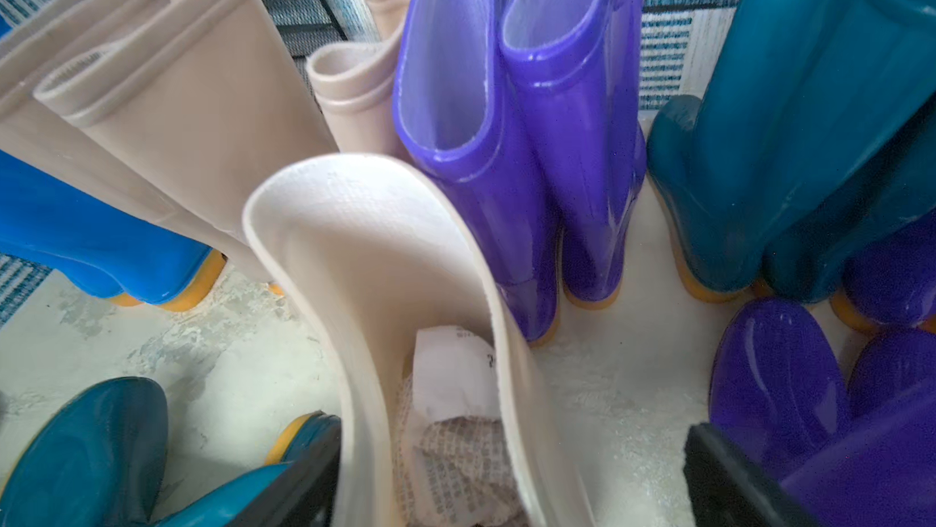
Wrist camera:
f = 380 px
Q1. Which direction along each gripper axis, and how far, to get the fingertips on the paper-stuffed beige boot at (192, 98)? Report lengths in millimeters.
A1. 206 mm left, 52 mm up and 183 mm forward.

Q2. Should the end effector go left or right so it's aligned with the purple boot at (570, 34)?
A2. Right.

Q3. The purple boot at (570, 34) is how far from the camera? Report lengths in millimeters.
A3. 147 mm.

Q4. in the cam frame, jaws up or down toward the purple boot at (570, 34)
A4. Up.

